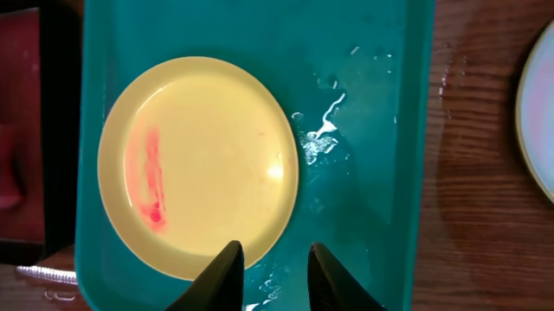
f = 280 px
the wet tray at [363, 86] sideways distance from gripper (millimetres; positive means right): +67
the plate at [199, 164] distance (gripper tips) (millimetres): 169
range to the wet tray (millimetres): 214
vertical error from the gripper's centerline to the wet tray, wrist view (millimetres; use signs: + is up): +29
